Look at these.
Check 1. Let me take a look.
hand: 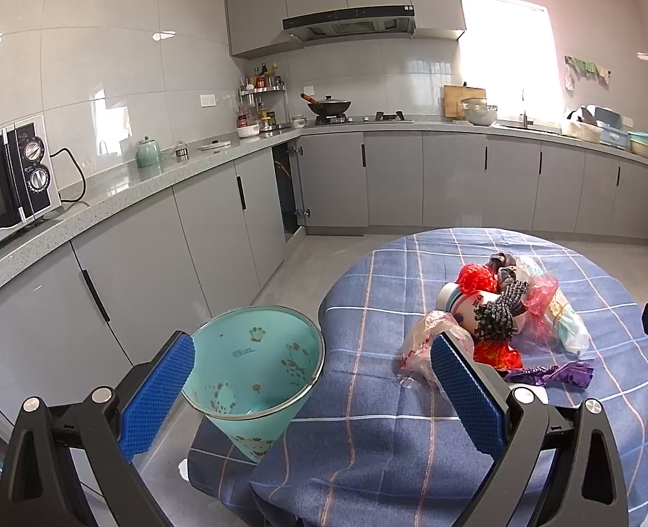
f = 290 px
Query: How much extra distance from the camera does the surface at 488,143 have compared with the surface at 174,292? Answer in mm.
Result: 694 mm
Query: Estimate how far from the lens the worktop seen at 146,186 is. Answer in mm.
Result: 666 mm
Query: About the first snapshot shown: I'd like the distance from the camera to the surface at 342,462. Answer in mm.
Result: 250 mm
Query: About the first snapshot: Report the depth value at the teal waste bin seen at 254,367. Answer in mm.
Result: 518 mm
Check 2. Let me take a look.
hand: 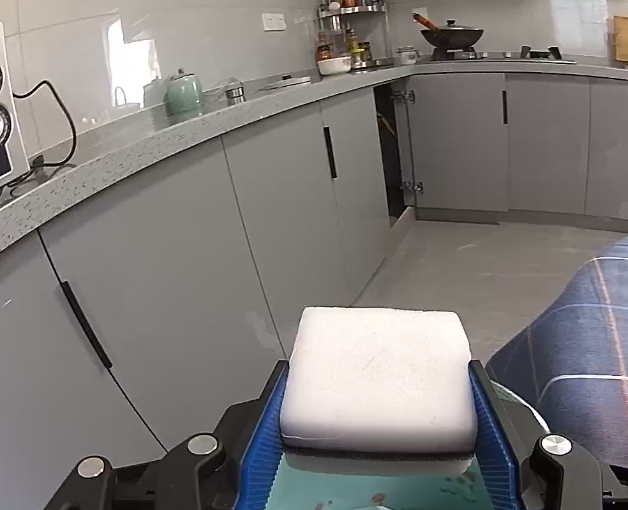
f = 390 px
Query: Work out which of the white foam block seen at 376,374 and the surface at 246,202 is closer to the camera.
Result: the white foam block seen at 376,374
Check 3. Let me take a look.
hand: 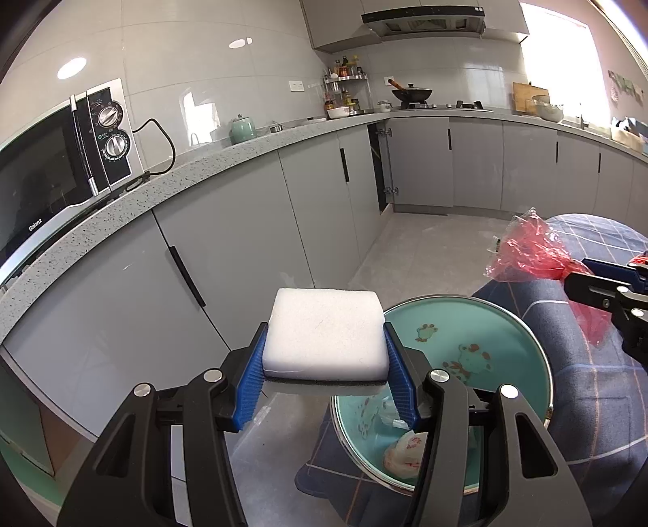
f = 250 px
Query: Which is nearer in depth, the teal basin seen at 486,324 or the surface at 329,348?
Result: the surface at 329,348
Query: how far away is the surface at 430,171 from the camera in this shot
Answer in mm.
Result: 1557 mm
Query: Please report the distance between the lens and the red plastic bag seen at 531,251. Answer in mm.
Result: 128 mm
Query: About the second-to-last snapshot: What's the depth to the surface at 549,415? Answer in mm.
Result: 226 mm
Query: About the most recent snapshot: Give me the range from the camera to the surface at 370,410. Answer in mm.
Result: 311 mm
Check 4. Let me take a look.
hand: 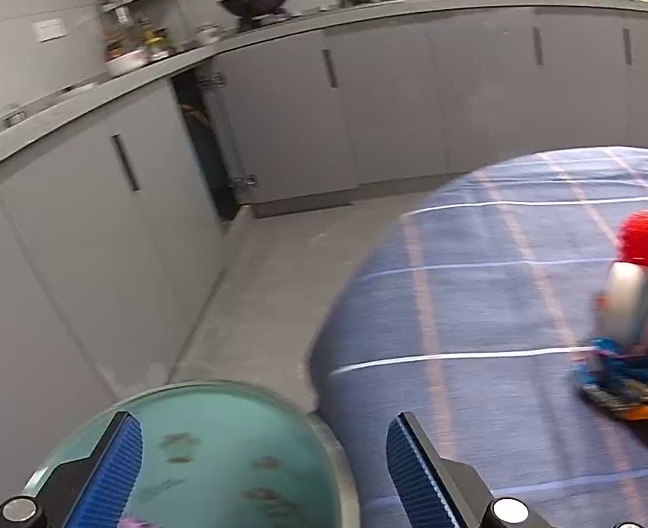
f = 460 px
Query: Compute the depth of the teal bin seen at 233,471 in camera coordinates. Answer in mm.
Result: 328 mm
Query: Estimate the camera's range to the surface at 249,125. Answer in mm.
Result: 1758 mm
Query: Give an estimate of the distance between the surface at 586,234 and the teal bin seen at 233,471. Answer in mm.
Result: 350 mm
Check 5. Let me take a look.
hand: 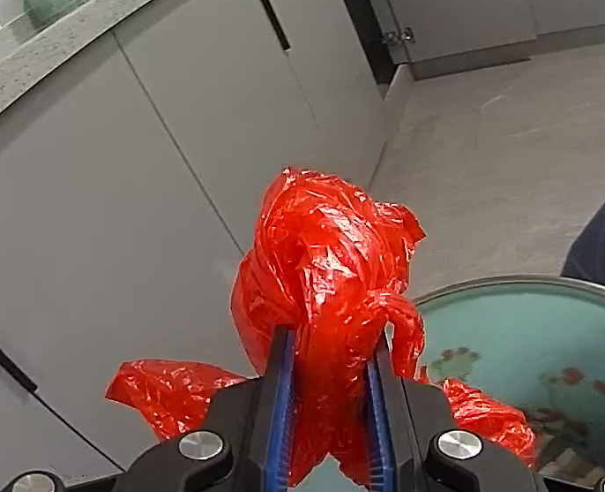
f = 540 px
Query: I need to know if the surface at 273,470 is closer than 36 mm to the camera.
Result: no
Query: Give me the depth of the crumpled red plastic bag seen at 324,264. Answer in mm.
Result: 117 mm
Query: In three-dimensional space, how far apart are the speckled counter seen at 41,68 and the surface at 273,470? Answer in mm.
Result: 569 mm
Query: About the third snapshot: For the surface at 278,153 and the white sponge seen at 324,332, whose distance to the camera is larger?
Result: the surface at 278,153
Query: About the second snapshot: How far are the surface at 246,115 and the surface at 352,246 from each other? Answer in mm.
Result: 643 mm
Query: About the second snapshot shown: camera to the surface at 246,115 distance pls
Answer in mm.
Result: 731 mm
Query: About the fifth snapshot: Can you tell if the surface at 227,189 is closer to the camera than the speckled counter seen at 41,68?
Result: no
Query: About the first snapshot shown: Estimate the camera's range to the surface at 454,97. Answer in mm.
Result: 1824 mm
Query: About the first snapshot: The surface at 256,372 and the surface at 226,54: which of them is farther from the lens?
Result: the surface at 226,54
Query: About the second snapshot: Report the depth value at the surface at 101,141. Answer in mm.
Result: 1035 mm
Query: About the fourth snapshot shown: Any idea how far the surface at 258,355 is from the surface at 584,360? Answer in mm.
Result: 1074 mm
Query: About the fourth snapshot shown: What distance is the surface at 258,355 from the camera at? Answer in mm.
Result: 1227 mm
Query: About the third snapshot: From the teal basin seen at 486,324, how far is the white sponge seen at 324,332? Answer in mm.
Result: 238 mm
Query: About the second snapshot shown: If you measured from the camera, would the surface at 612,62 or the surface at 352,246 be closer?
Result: the surface at 352,246
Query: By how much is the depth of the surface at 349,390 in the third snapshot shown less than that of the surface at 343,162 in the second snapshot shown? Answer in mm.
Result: 1052 mm
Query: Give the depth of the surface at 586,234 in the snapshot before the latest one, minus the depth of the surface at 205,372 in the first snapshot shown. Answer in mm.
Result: -93 mm
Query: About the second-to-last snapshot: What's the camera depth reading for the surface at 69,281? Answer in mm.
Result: 770 mm
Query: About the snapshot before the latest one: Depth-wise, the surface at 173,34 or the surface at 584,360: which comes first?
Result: the surface at 584,360
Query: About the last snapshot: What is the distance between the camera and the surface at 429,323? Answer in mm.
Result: 299 mm
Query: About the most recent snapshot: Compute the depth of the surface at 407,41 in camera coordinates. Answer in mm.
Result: 1766 mm
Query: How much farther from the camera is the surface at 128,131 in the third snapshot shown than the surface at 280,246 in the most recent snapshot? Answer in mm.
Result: 228 mm
